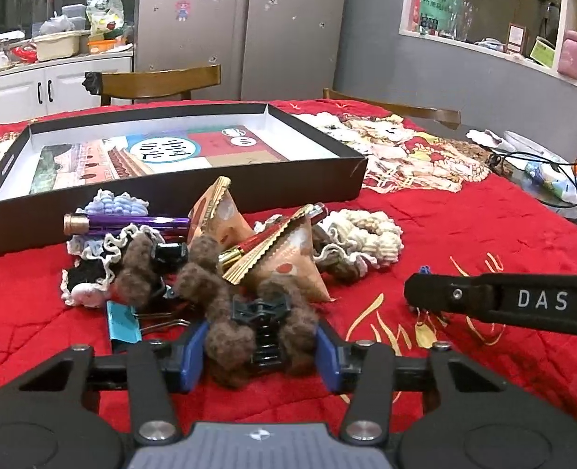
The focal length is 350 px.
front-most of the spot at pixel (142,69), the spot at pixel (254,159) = spot at pixel (254,159)
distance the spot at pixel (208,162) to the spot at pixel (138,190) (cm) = 12.6
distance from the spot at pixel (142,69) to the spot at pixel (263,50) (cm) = 51.4
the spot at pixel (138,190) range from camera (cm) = 21.8
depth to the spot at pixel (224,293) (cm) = 15.4
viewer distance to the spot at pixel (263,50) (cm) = 135.4
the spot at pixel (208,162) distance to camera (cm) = 33.5
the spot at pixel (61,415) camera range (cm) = 5.3
